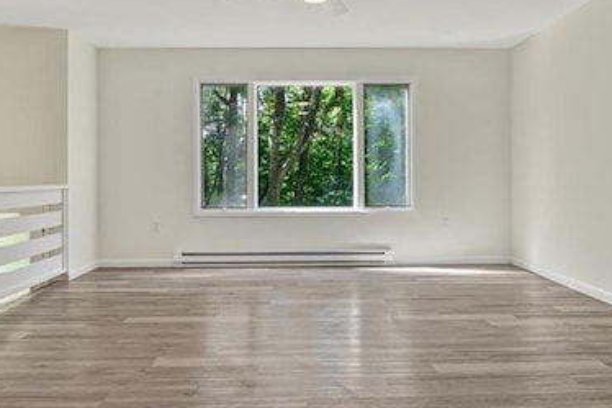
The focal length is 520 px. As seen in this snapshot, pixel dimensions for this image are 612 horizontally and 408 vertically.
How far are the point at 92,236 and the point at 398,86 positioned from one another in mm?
3697

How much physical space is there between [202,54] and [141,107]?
87 centimetres

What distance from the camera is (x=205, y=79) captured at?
5686mm

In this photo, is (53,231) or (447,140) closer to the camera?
(53,231)

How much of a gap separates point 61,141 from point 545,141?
4.59m

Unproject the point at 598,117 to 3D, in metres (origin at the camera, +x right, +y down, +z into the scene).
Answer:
(2.30, -0.69, 4.10)

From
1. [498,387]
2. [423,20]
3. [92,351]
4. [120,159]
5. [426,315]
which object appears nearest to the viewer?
[498,387]

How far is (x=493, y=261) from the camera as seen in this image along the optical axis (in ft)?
19.2

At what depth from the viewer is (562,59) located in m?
4.63

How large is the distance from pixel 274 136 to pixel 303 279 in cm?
174

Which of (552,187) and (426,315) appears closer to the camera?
(426,315)

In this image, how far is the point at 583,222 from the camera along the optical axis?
14.4 feet

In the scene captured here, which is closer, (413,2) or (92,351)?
(92,351)

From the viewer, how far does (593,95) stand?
4.15 meters

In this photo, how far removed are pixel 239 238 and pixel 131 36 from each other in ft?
7.74

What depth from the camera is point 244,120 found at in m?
5.81

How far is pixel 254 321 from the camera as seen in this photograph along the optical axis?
358cm

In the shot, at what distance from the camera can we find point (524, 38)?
529cm

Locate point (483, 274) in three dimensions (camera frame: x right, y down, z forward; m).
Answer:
(1.75, 0.68, 5.24)

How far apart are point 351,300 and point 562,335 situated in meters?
1.52

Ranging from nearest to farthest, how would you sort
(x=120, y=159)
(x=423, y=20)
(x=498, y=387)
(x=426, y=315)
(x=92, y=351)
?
(x=498, y=387) < (x=92, y=351) < (x=426, y=315) < (x=423, y=20) < (x=120, y=159)

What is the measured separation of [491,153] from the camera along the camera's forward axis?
19.1ft

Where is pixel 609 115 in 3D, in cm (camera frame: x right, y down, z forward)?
(230, -68, 395)
